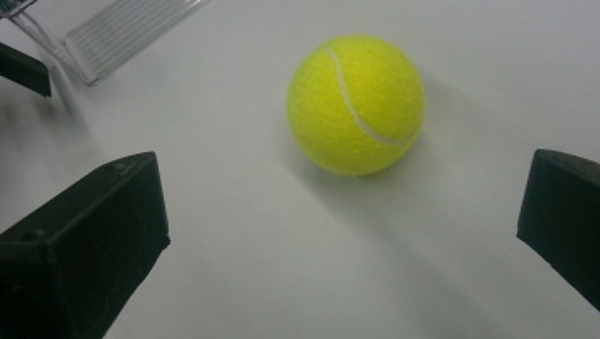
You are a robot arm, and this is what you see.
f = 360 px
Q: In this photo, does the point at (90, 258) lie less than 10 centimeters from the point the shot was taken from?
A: Yes.
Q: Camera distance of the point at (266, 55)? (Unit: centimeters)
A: 26.4 centimeters.
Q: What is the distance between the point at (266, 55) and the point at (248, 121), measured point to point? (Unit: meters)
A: 0.060 meters.
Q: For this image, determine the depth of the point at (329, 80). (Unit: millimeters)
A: 149 millimeters.
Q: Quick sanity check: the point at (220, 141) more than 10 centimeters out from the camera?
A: Yes.
